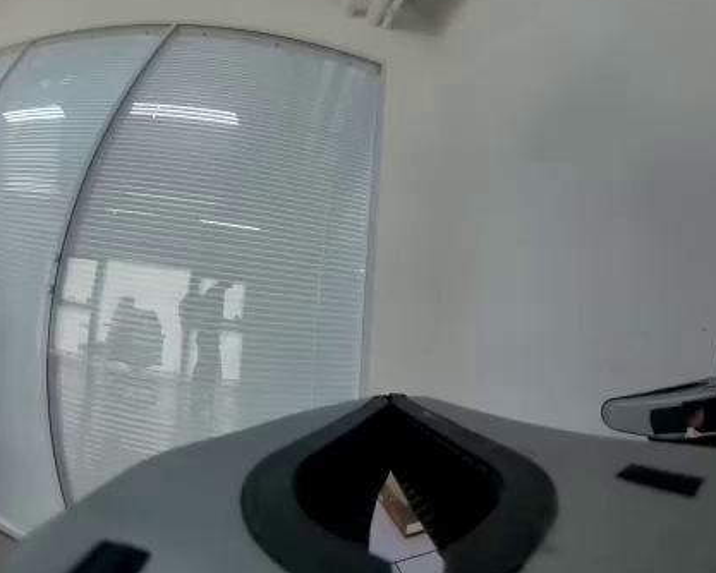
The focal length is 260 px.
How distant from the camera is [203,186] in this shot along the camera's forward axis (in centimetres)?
76.5

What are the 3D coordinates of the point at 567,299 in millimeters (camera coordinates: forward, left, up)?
(480, -470, -34)

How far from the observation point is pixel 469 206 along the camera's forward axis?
2.678 ft

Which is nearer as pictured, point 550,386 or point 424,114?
point 550,386

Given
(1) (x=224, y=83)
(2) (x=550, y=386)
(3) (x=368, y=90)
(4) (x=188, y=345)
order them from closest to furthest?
(2) (x=550, y=386), (4) (x=188, y=345), (1) (x=224, y=83), (3) (x=368, y=90)

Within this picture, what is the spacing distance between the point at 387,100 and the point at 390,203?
0.528 metres

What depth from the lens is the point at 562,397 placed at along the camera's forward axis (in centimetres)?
45.2

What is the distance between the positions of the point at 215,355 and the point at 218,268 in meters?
0.267

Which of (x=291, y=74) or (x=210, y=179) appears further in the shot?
(x=291, y=74)

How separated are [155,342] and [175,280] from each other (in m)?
0.198

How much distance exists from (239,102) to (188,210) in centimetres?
46.5

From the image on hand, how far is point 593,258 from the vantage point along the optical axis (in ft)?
1.407

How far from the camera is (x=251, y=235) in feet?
2.633

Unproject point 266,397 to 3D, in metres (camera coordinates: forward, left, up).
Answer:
(0.762, 0.285, -0.344)

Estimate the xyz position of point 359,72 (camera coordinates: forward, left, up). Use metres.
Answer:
(0.983, 0.010, 0.985)

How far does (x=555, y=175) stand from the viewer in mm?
520

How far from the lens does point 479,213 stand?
30.34 inches

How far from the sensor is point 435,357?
2.943ft

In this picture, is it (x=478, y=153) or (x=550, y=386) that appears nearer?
(x=550, y=386)

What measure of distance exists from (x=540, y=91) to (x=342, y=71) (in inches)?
33.05

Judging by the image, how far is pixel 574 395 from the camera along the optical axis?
0.425 metres

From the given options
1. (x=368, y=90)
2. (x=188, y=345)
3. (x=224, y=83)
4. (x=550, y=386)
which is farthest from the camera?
(x=368, y=90)

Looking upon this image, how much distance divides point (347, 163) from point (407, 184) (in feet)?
0.813
